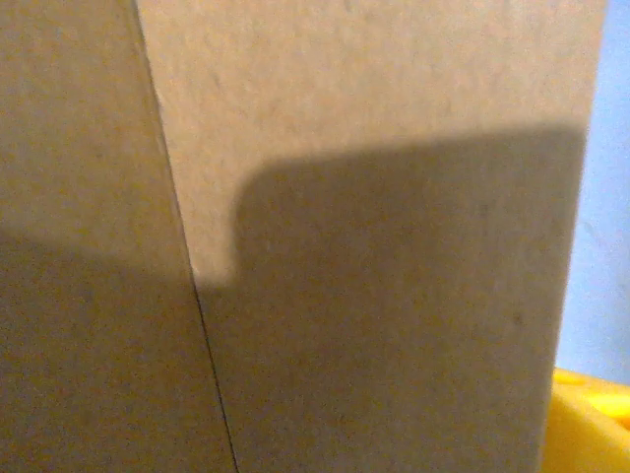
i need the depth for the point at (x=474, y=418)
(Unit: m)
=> About 0.067 metres
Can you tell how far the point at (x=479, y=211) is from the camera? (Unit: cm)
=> About 5.3 centimetres
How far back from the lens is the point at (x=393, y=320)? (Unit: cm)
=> About 6.0 centimetres
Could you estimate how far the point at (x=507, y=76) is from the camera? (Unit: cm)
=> About 4.7 centimetres
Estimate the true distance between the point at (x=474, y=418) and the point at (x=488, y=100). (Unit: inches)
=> About 2.1 inches
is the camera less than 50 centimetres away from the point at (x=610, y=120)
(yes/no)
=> Yes
